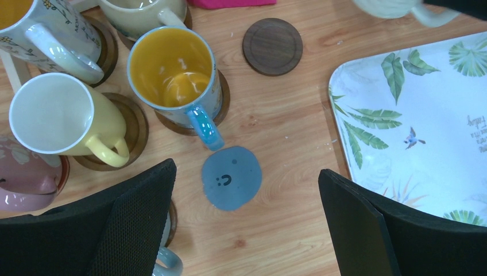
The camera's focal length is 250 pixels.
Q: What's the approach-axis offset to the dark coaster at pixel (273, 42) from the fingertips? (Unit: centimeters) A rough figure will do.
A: 27cm.
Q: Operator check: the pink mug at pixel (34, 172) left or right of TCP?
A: Left.
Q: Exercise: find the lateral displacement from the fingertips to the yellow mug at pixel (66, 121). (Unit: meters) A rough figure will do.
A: Left: 0.22m.
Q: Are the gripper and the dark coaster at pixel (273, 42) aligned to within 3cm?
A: No.
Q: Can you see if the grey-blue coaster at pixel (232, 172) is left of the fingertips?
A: Yes.
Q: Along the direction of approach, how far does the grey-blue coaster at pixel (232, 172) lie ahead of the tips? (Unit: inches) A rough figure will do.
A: 4in.
